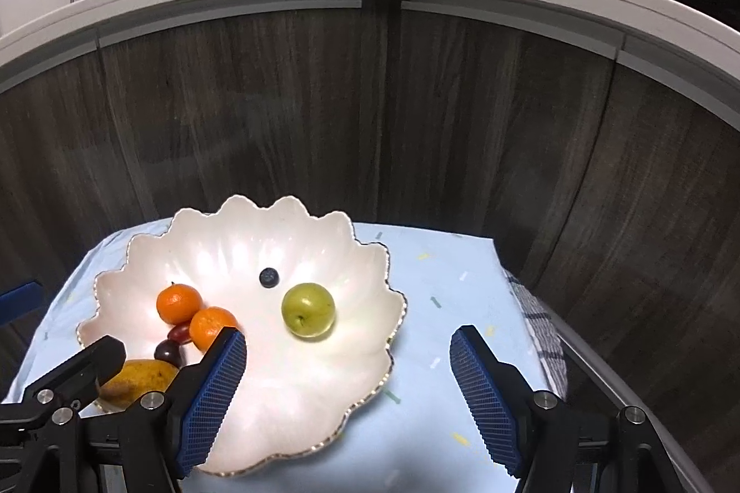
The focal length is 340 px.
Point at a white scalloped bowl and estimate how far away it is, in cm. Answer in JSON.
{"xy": [365, 329], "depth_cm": 28.8}
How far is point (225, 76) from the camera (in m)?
0.429
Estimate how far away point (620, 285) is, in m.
0.278
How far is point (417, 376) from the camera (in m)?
0.278
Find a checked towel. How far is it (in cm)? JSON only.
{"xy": [545, 333], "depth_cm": 30.3}
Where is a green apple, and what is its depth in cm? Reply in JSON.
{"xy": [309, 310], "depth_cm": 28.0}
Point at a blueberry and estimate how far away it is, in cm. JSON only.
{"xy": [268, 276], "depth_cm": 34.7}
